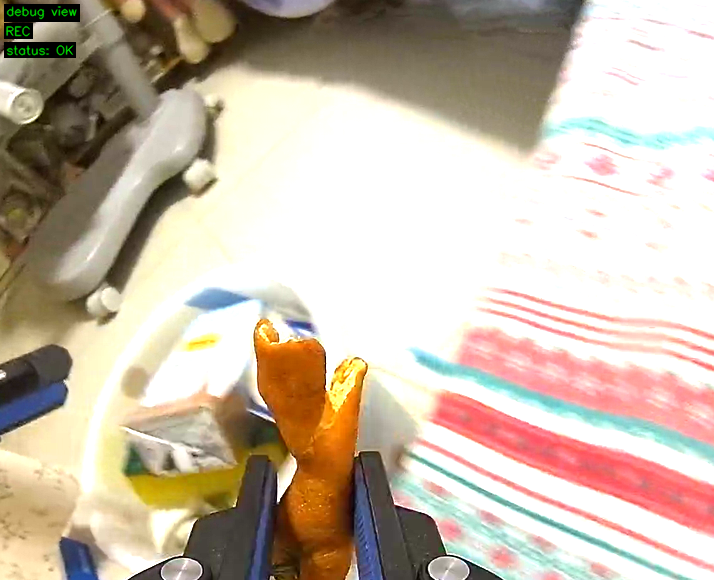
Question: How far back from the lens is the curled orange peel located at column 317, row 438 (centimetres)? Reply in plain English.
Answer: Around 9.4cm.

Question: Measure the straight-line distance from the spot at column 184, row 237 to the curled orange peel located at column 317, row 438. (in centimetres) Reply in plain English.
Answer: The distance is about 100.0cm.

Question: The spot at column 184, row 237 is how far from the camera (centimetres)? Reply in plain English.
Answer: It's about 102.7cm away.

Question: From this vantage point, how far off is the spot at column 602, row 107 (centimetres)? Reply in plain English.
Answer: 23.3cm, roughly.

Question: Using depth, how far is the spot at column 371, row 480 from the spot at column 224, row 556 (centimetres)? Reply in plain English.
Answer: ~3.2cm

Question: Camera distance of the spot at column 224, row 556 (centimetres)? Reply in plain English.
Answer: Roughly 6.7cm.

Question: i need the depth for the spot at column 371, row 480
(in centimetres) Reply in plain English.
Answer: Looks like 9.0cm.

